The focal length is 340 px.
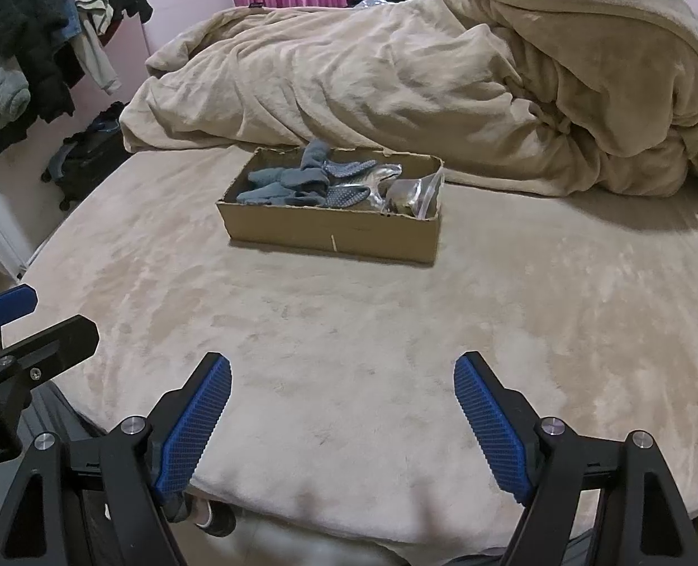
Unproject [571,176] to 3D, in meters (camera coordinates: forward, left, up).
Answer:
(0.436, -0.348, 0.161)

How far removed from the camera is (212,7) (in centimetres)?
187.3

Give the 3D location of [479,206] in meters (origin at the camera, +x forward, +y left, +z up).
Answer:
(0.438, -0.179, 0.103)

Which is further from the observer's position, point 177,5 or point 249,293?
point 177,5

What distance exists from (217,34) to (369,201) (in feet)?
2.125

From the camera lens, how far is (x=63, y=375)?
31.5 cm

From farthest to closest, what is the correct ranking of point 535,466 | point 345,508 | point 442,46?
point 442,46
point 345,508
point 535,466

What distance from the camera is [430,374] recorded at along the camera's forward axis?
0.295 meters

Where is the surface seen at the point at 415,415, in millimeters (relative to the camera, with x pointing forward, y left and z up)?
(274, -56, -113)

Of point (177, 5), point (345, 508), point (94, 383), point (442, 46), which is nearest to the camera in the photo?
point (345, 508)

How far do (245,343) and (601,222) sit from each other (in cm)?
50.3

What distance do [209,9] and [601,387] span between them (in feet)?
9.863

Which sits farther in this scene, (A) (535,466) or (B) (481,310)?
(B) (481,310)

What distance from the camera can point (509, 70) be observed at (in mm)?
375

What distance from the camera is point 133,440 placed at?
2.68 inches

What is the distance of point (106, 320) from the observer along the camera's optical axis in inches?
13.95

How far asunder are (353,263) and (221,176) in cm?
31.0

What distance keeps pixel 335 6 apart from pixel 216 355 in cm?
286.8

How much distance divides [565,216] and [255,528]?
83.5cm

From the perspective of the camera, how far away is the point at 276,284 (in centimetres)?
37.1

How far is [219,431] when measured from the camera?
27.9 cm

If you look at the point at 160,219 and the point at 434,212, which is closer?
the point at 434,212

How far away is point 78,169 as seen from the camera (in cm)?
107.5
